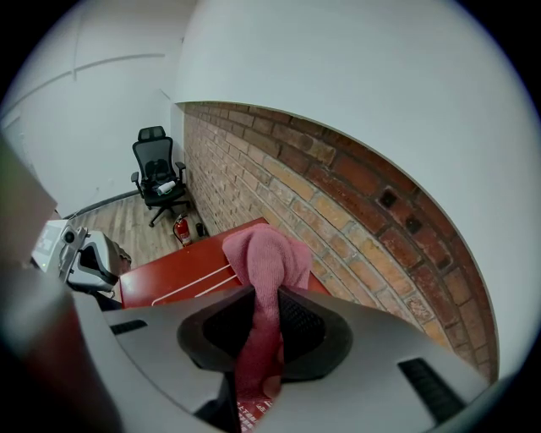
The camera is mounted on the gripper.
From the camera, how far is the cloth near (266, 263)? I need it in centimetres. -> It's 10.3 cm away.
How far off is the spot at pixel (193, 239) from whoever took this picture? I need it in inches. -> Estimated at 58.9 in.
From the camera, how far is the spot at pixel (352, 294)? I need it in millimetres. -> I'd estimate 325 mm.
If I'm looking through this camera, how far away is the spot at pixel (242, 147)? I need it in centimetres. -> Depth: 53.6 cm.
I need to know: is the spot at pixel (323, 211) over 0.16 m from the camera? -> Yes.
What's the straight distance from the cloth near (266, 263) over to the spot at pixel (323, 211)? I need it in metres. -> Close to 0.295 m.
